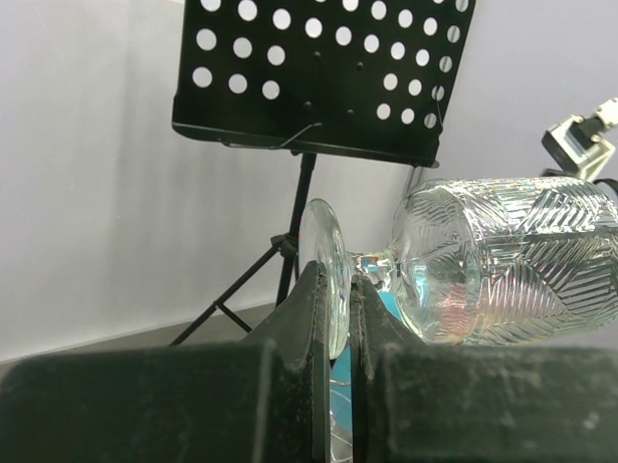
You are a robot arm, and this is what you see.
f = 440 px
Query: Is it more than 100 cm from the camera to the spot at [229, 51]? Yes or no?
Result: no
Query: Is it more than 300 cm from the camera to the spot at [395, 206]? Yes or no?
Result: no
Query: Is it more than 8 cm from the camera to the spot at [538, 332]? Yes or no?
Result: yes
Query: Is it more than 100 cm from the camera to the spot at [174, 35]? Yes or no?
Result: no
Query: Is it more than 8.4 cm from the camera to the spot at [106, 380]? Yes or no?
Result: no
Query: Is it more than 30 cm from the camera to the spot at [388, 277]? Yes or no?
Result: no
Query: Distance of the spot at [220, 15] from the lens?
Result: roughly 51.6 cm
